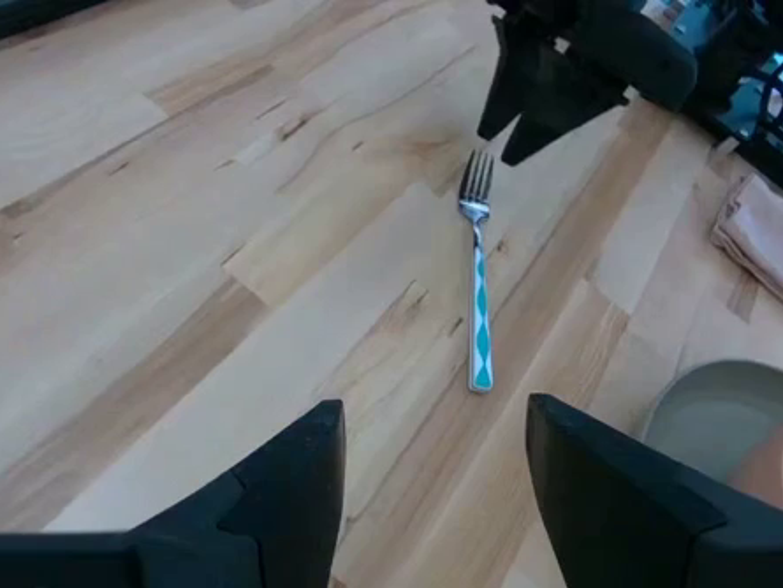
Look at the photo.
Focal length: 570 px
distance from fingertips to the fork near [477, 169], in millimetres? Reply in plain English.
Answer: The gap from the gripper tips to the fork is around 339 mm.
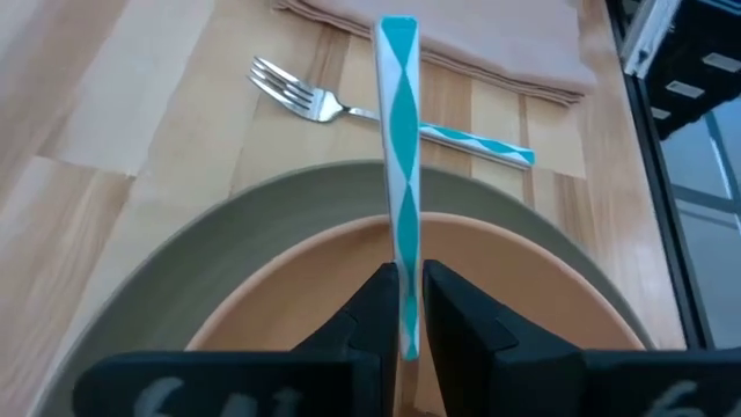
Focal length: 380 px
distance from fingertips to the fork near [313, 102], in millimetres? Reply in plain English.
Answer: The gap from the gripper tips to the fork near [313, 102] is around 149 mm.
